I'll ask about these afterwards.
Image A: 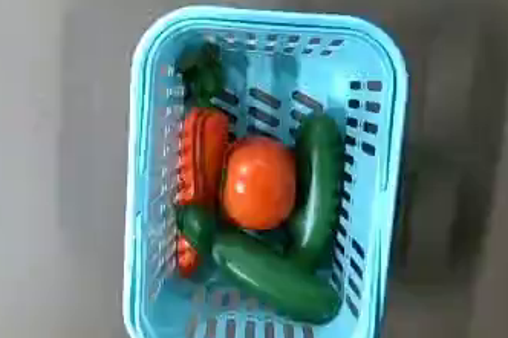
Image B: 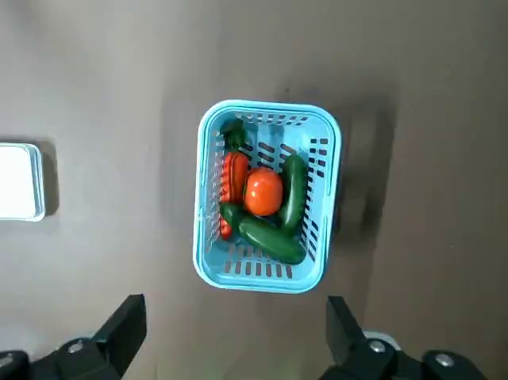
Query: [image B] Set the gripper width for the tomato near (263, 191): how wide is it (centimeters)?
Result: ~6.4cm.
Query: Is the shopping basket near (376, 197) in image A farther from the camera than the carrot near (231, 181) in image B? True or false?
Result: False.
